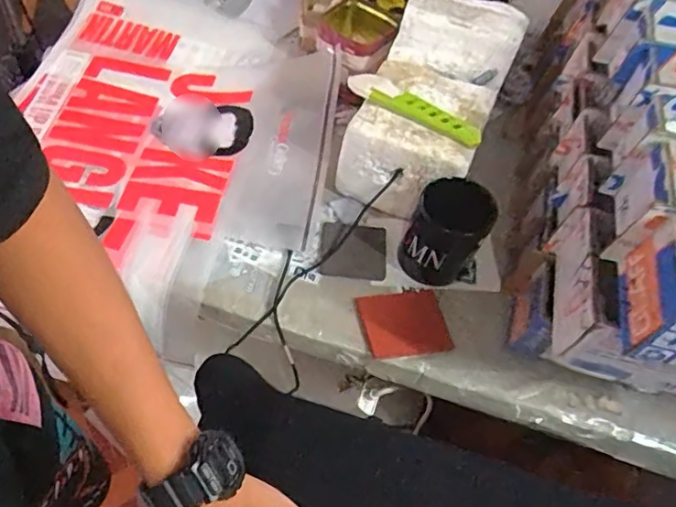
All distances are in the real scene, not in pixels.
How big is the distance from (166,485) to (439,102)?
53.9 centimetres

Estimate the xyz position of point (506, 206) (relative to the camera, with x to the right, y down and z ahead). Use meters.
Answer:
(0.217, -0.059, 0.806)

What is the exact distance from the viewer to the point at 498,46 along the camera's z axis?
2.408 feet

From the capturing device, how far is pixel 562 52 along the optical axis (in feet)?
2.496

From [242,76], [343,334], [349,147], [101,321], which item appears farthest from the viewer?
[242,76]

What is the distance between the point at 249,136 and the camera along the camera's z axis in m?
0.756

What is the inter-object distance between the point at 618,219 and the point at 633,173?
40mm

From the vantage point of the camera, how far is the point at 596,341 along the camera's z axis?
516mm

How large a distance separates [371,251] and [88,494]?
485 mm

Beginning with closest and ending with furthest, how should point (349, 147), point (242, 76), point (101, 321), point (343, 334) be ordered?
point (101, 321) → point (343, 334) → point (349, 147) → point (242, 76)

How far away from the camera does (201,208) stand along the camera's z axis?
68.1 centimetres

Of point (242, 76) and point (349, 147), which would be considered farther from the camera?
point (242, 76)

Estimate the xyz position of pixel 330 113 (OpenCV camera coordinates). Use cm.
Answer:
(-1.4, -18.0, 76.4)

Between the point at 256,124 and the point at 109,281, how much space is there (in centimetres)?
47.6

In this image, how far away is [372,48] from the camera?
79.5 centimetres

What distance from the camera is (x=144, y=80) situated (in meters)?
0.816

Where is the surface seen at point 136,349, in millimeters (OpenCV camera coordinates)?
(-124, 59, 332)

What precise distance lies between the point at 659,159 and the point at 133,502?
41.77 inches

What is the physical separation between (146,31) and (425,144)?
20.04 inches

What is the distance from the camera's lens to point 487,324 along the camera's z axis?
2.194 feet

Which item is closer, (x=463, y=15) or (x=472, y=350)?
(x=472, y=350)

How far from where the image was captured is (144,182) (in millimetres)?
694
